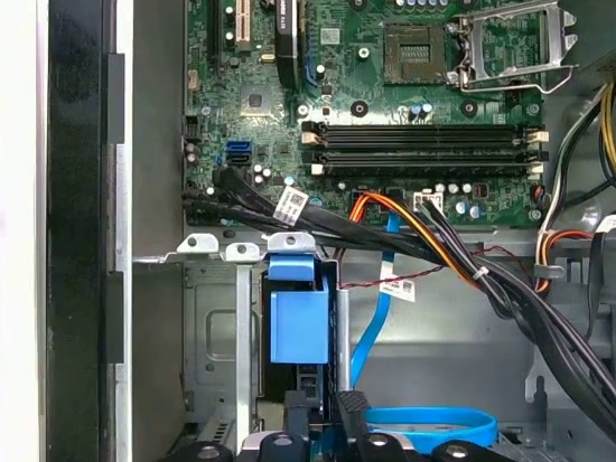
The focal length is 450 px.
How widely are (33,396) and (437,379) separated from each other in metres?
0.296

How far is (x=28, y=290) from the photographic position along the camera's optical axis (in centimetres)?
31.9

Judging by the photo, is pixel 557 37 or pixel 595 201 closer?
pixel 557 37

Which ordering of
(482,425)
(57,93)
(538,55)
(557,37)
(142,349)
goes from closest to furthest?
(57,93) < (482,425) < (142,349) < (557,37) < (538,55)

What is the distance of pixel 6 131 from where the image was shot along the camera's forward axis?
0.323m

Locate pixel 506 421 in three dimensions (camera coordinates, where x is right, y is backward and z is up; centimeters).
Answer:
(14.2, -31.7, -13.6)

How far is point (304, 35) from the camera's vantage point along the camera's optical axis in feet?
0.863

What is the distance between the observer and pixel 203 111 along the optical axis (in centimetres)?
30.5

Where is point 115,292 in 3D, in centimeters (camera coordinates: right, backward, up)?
(-6.6, -15.0, -2.1)

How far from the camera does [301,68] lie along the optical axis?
27.3 centimetres

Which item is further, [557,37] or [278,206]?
[557,37]

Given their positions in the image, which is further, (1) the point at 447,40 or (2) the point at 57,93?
(1) the point at 447,40

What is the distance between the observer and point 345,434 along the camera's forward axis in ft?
0.410

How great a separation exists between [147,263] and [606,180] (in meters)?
0.308

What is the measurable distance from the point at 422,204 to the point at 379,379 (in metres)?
0.130

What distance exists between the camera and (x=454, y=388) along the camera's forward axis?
0.317 metres

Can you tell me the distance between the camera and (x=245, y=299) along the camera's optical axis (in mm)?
166

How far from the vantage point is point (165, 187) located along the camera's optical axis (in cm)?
24.9

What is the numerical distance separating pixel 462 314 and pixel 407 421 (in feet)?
0.476

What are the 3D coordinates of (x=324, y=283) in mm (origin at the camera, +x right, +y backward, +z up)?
(6, -167, -20)

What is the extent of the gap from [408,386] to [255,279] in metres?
0.197

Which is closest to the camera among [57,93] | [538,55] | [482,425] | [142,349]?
[57,93]

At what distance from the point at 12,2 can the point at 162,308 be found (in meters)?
0.264
